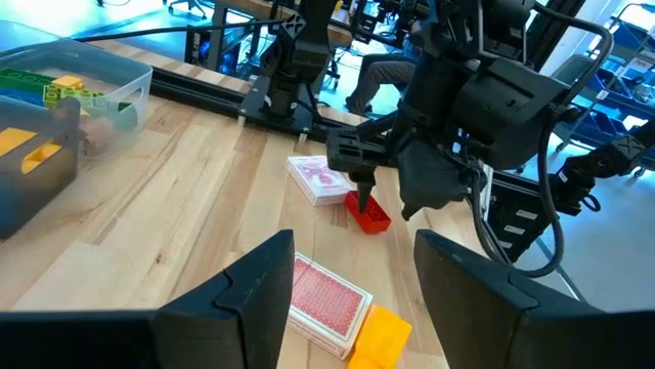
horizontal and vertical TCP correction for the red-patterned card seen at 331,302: 9 mm to the left, 147 mm down
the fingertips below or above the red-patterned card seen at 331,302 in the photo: above
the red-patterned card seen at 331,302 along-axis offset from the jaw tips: 152 mm
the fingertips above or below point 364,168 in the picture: below
